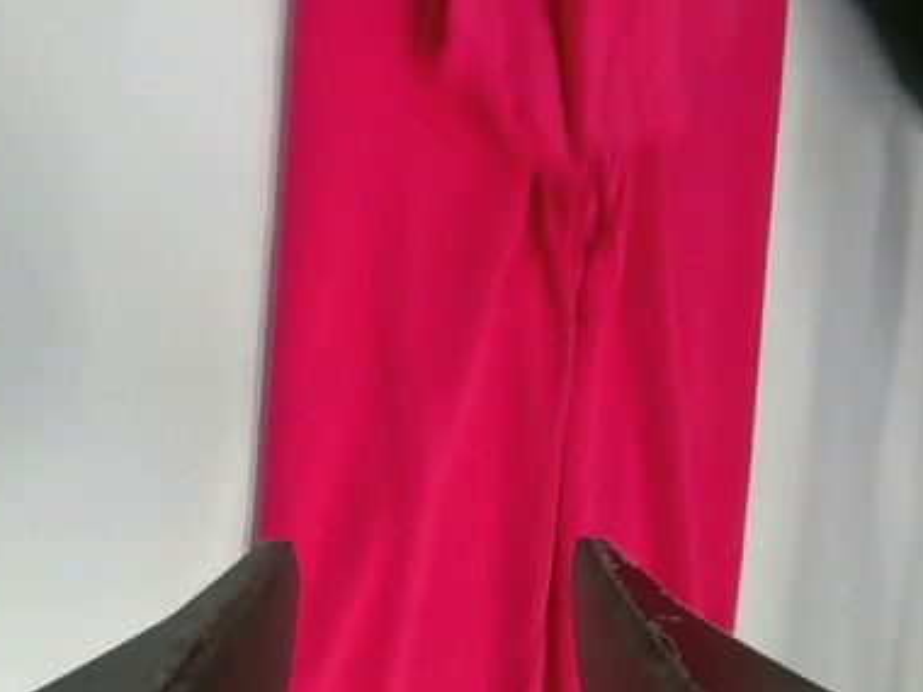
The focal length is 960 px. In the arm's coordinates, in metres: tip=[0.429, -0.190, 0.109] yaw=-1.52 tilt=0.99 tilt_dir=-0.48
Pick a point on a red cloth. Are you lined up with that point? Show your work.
Red cloth: pixel (538, 49)
Going straight down, the gripper lands at: (180, 504)
Offset right in the picture ≈ 0.106 m
Offset up in the picture ≈ 0.122 m
Picture right, in the arm's axes = (cos(yaw), sin(yaw)) = (cos(-1.52), sin(-1.52)) = (0.051, -0.999)
Picture up, in the arm's axes = (-sin(yaw), cos(yaw)) = (0.999, 0.051)
Move = offset right · picture right + offset up · picture up = 0.106 · (0.051, -0.999) + 0.122 · (0.999, 0.051) = (0.127, -0.100) m
Goal = tip + move = (0.429, -0.190) + (0.127, -0.100) = (0.556, -0.290) m
Distance to move = √(0.127² + (-0.100)²) = 0.162 m
Lined up (within 0.02 m)? 0.162 ≥ 0.02, so no
